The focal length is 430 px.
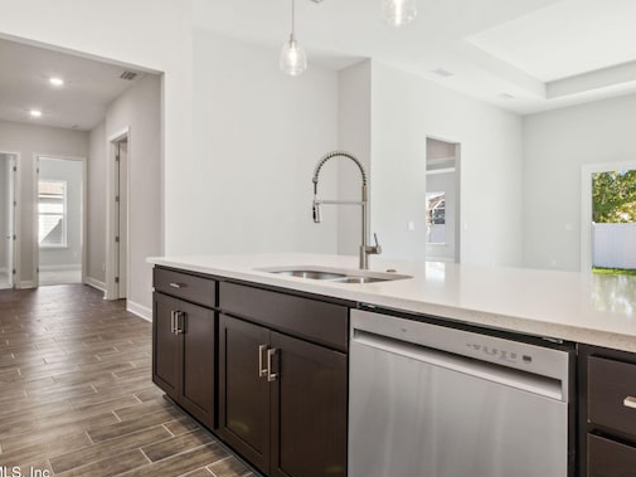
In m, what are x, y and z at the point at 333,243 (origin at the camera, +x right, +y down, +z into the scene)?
(0.20, 0.06, 5.68)

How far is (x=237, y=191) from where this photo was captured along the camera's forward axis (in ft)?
15.8

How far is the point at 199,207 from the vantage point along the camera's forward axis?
4.17 metres

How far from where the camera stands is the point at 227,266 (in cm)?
201

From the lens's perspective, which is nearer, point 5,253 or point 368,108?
point 368,108

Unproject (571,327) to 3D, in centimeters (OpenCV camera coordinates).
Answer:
(49, 17, 85)

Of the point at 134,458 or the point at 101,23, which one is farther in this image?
the point at 101,23

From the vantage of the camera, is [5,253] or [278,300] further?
[5,253]

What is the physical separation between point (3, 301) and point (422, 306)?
658 cm

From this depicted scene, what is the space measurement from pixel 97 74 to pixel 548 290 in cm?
536

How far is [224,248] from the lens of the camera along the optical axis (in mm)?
4732

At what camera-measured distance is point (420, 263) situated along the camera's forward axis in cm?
213

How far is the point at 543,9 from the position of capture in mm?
4403

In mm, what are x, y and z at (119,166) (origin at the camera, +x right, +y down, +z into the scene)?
(-2760, -997, 5921)

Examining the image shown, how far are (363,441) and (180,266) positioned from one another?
133 cm

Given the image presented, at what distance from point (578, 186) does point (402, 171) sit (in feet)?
11.6

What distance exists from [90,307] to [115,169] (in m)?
1.89

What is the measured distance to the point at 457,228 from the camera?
257 inches

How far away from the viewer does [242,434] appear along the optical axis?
1.79 metres

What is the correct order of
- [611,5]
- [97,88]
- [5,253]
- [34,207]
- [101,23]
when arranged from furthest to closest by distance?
[5,253] > [34,207] > [97,88] > [611,5] > [101,23]

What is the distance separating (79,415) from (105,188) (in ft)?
17.2

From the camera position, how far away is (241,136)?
4.82 metres

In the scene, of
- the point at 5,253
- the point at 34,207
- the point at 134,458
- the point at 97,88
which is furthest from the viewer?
the point at 5,253
